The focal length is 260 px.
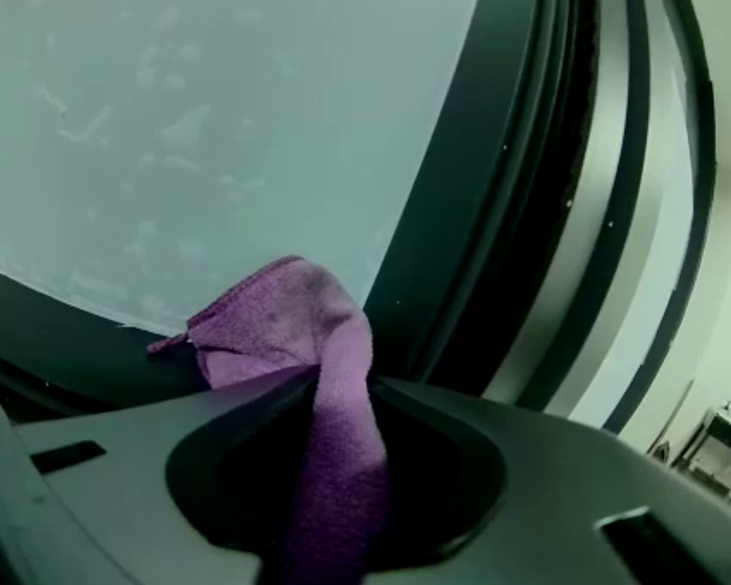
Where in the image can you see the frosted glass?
[181,50]

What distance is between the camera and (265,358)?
0.120 meters

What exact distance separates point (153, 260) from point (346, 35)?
0.475ft

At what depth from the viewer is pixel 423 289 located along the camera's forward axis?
114mm

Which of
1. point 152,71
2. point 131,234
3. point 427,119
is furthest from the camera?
point 427,119

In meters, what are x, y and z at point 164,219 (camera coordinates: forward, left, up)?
(0.097, 0.093, 0.030)

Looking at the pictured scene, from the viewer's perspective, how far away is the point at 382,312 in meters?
0.137

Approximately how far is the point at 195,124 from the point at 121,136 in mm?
36

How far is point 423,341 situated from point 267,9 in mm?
166

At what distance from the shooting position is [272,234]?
0.388 feet

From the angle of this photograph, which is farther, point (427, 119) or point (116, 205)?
point (427, 119)

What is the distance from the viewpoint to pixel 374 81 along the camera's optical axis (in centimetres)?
10.1

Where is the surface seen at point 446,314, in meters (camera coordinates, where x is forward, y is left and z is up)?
(0.103, -0.032, -0.009)

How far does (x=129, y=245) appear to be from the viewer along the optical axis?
9.6 cm

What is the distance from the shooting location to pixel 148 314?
114 millimetres

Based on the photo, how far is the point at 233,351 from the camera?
121 millimetres

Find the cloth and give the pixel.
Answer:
(288,324)

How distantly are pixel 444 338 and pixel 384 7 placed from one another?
0.535 feet

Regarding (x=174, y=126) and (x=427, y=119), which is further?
(x=427, y=119)
